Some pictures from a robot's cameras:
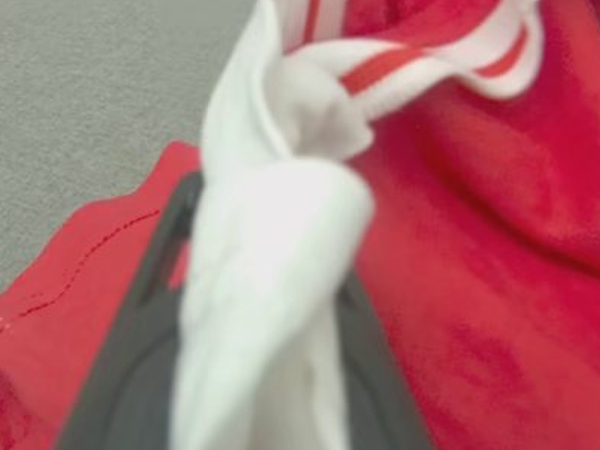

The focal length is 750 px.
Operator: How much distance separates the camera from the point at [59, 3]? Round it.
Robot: about 39 cm
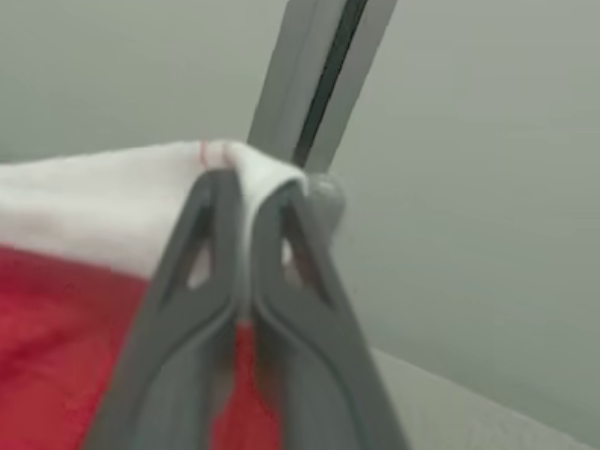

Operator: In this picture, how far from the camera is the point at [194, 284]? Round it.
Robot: about 8 cm
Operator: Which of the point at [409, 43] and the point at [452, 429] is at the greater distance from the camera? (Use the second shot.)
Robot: the point at [409, 43]
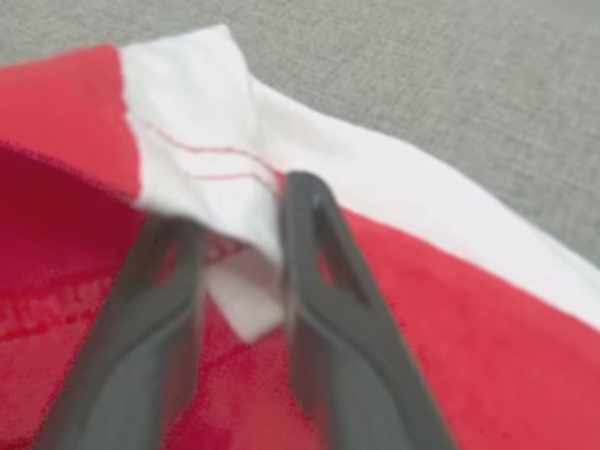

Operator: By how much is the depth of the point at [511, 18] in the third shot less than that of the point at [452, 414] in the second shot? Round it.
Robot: 6 cm
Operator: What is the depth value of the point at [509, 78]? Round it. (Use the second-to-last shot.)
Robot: about 47 cm
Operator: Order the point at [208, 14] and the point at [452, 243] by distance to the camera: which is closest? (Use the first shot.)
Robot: the point at [452, 243]
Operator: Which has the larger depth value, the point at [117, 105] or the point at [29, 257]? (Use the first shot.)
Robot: the point at [117, 105]
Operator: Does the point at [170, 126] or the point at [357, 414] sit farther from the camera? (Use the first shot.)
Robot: the point at [170, 126]
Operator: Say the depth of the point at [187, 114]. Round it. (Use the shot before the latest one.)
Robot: about 54 cm
